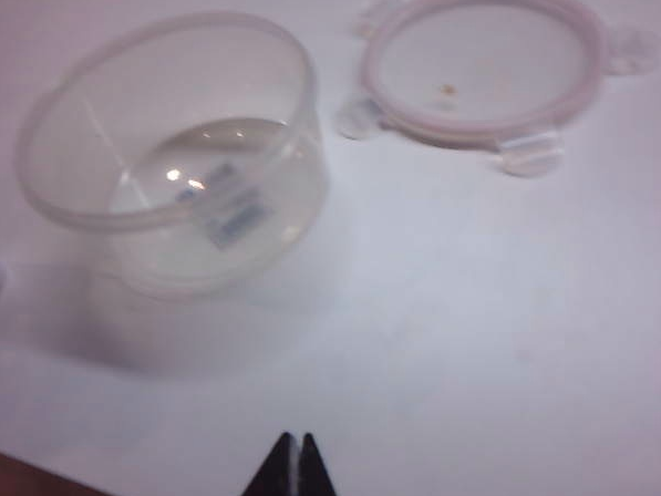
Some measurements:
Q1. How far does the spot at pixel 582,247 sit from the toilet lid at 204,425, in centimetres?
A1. Not in this picture.

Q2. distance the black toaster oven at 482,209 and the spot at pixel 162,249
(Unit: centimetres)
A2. Not in frame.

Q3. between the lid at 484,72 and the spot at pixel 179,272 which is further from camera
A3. lid at 484,72

